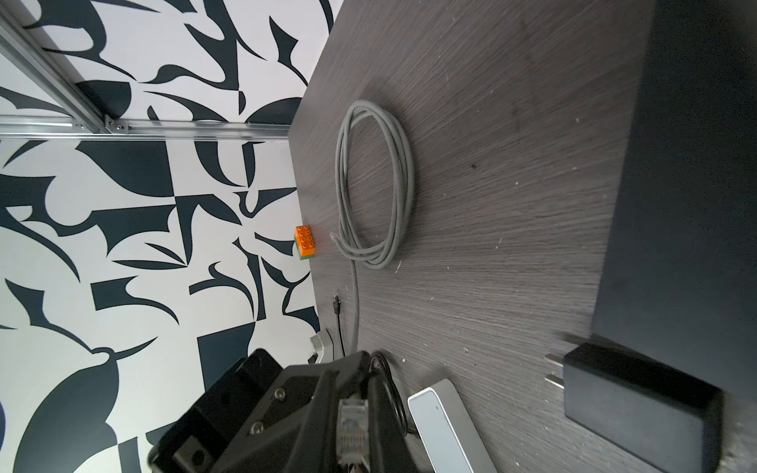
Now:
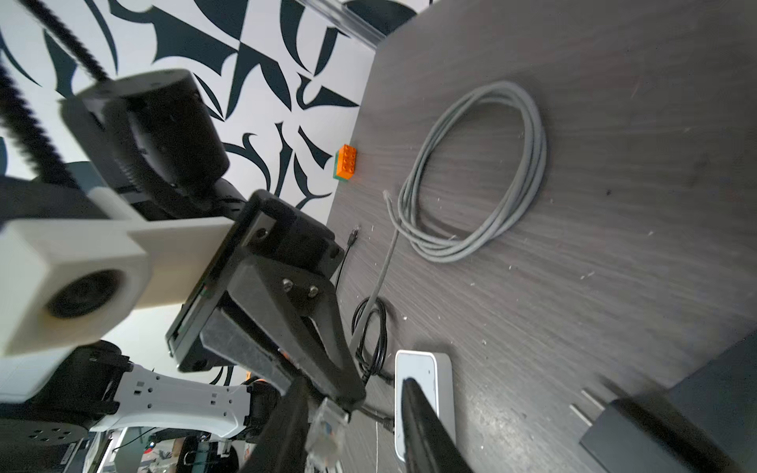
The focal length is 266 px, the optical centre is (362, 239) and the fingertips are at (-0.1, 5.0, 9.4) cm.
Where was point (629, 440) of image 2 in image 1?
[595, 391]
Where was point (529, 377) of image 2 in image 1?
[512, 364]
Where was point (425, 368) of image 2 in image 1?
[433, 406]
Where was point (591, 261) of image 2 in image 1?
[494, 230]
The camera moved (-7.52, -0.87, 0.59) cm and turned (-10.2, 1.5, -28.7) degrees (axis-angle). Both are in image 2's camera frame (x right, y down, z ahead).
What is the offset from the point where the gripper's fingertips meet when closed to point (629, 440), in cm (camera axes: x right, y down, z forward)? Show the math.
In image 1: (595, 391)
Lens distortion: small
Without the rotation = (595, 391) rotated by (10.2, -1.5, 28.7) degrees = (482, 410)
Disparity in x = 482 - 629 = -147 px
Pixels from centre = 482 - 362 = 120 px
Depth = (focal length * move right - pixels from centre * move ahead) / disparity = (266 * (-7.52) - 120 * 0.59) / (-147) = (-2000.32 - 70.8) / (-147) = -2071.12 / (-147) = 14.1 cm
Right of the camera ~ 14.3 cm
Down from the camera ~ 10.0 cm
Offset = (right, down, depth) - fingertips = (14.3, 10.0, 14.1) - (-0.1, 5.0, 9.4) = (14.4, 5.0, 4.7) cm
Between the fingers? no
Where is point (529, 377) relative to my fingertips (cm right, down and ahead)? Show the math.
In image 1: (512, 364)
Lens distortion: small
Without the rotation = (512, 364) rotated by (10.2, -1.5, 28.7) degrees = (432, 359)
Disparity in x = 432 - 529 = -97 px
Pixels from centre = 432 - 362 = 70 px
Depth = (focal length * move right - pixels from centre * move ahead) / disparity = (266 * (-7.52) - 70 * 0.59) / (-97) = (-2000.32 - 41.3) / (-97) = -2041.62 / (-97) = 21.0 cm
Right of the camera ~ 13.3 cm
Down from the camera ~ 10.3 cm
Offset = (right, down, depth) - fingertips = (13.3, 10.3, 21.0) - (-0.1, 5.0, 9.4) = (13.4, 5.3, 11.6) cm
Between the fingers? no
